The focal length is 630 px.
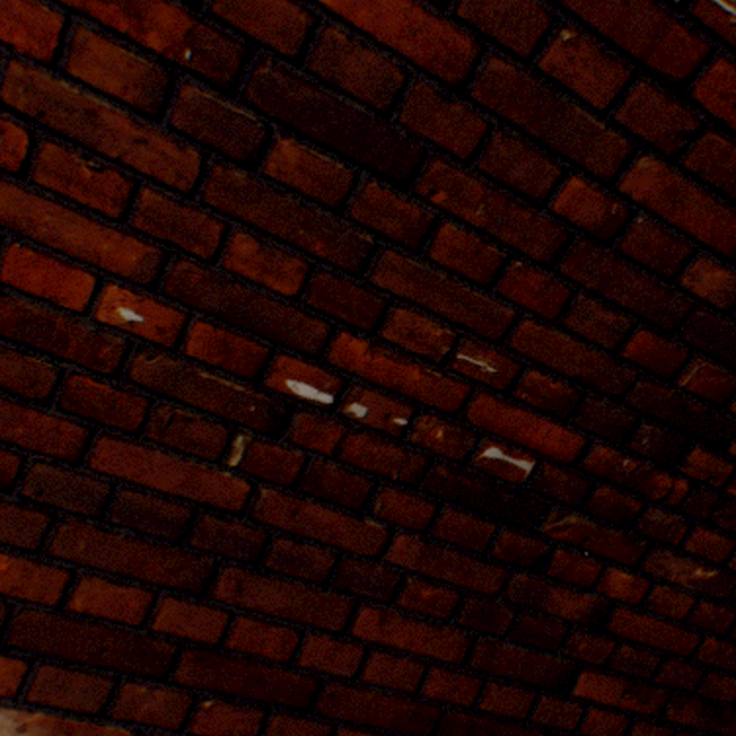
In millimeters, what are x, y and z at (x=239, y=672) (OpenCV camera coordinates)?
(-260, 648, 1409)

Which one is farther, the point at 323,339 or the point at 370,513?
the point at 370,513

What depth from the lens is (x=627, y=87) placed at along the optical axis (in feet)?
3.17

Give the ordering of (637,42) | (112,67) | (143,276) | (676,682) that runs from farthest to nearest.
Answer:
(676,682) → (143,276) → (112,67) → (637,42)

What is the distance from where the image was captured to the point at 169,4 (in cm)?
98

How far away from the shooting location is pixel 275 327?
123cm

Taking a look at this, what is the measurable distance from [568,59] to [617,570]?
3.86ft

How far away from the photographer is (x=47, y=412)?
1.25 m

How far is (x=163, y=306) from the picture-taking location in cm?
120

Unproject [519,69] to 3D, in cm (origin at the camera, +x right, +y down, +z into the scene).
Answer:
(25, -48, 97)

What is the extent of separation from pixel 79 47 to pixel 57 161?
181 mm

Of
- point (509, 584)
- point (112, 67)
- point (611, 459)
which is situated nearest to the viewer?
point (112, 67)

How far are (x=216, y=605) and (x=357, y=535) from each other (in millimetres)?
317

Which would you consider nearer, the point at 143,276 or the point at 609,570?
the point at 143,276

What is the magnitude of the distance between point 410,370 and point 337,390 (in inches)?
5.9

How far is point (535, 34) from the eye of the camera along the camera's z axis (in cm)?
94

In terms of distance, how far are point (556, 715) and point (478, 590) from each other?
0.44 m

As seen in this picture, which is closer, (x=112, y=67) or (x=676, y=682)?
(x=112, y=67)

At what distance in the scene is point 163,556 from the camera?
1.35 m

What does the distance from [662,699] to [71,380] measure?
1640 millimetres

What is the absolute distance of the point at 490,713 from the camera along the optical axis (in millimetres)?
1530

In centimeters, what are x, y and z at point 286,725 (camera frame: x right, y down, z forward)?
(-17, 78, 144)

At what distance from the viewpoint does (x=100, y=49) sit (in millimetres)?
1015
